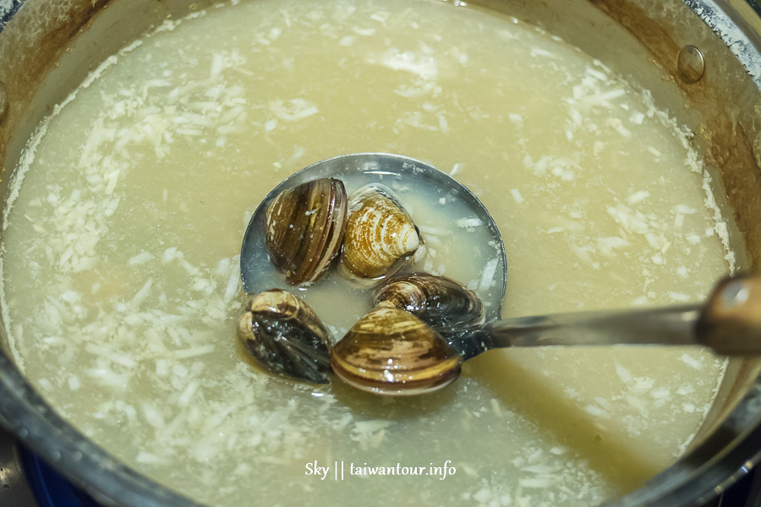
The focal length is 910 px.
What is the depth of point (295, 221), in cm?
30.4
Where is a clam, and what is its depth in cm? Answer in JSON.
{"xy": [395, 355], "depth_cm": 27.5}
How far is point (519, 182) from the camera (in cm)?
35.0
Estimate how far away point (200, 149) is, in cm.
35.0
